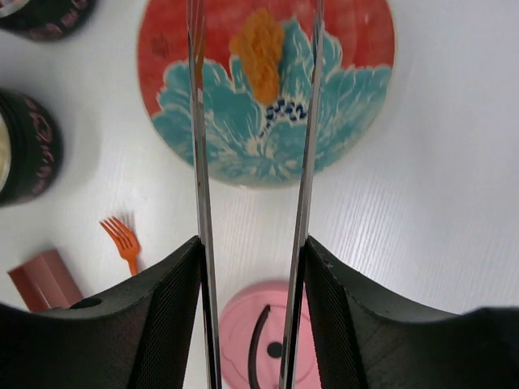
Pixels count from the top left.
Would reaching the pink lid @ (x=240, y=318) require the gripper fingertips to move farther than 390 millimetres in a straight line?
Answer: no
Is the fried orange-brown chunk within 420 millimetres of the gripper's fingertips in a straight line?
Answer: yes
